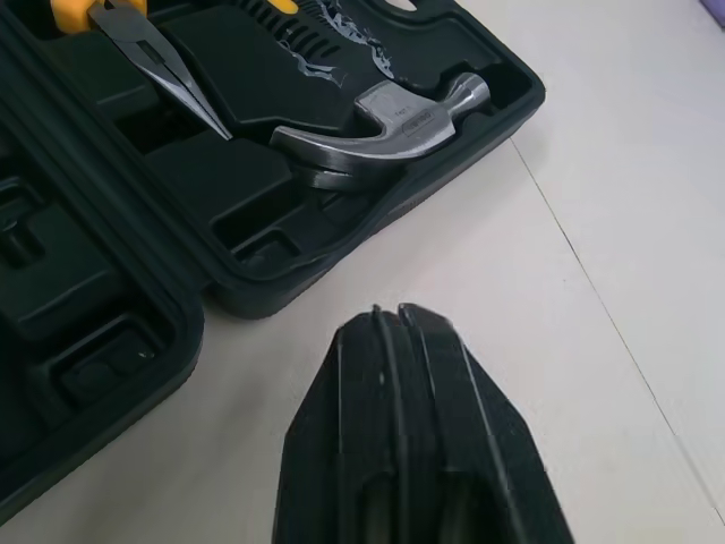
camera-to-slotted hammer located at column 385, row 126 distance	17.5 centimetres
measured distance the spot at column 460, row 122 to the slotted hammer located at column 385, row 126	4.3 centimetres
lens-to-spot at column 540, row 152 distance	23.4 centimetres
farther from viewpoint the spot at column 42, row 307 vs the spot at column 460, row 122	The spot at column 460, row 122
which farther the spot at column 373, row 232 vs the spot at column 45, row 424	The spot at column 373, row 232
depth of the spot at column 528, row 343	17.8 centimetres
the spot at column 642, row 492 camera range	16.5 centimetres
